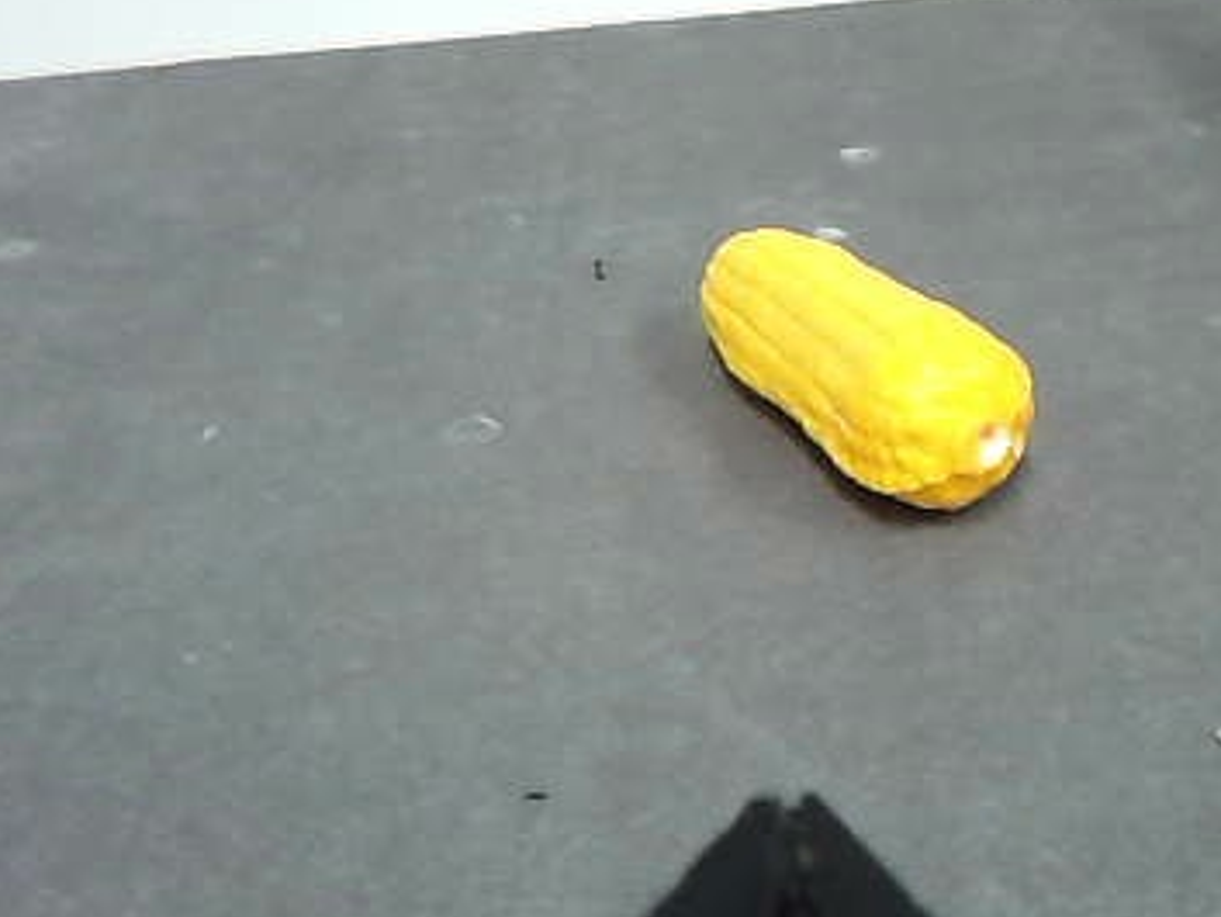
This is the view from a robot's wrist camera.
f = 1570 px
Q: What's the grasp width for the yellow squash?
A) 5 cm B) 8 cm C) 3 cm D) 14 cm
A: A
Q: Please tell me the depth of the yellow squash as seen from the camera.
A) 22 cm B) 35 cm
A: B
